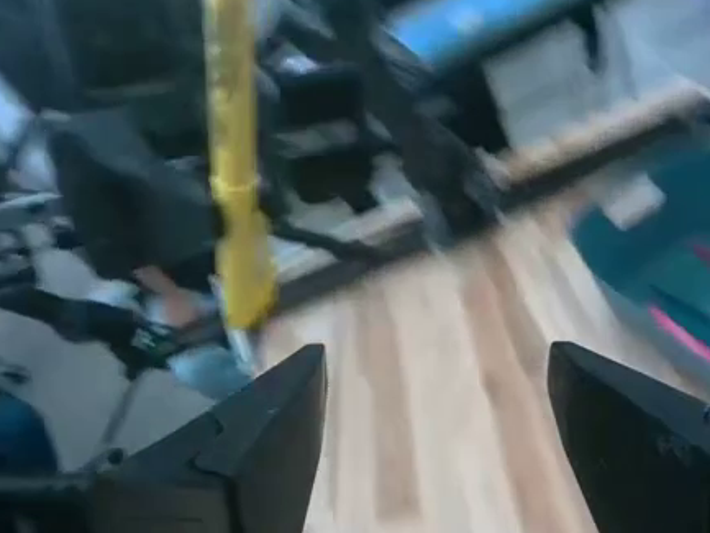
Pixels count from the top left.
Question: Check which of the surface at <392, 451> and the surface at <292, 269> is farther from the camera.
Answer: The surface at <292, 269>

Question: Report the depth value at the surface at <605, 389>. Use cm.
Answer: 8.0cm

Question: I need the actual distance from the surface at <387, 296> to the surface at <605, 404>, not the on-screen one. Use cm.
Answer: 69.0cm

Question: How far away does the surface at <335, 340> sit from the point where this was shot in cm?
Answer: 75.0cm

